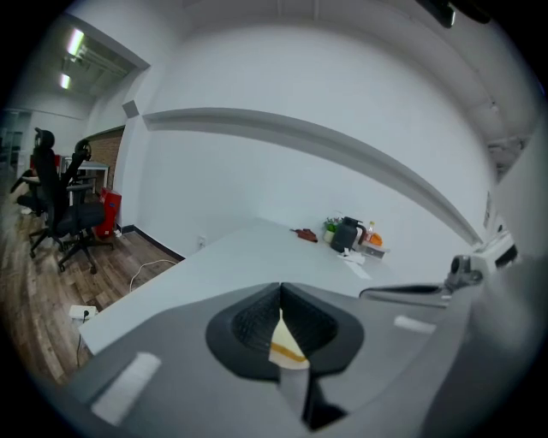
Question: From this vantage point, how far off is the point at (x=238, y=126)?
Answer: About 34.0 inches from the camera.

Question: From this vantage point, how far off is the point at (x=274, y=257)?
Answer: About 17.0 inches from the camera.

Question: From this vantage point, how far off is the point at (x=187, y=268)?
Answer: About 9.4 inches from the camera.

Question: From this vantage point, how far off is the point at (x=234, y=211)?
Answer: About 38.8 inches from the camera.

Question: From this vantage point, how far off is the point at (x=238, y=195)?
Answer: About 37.7 inches from the camera.

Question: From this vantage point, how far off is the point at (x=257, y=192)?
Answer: About 36.9 inches from the camera.

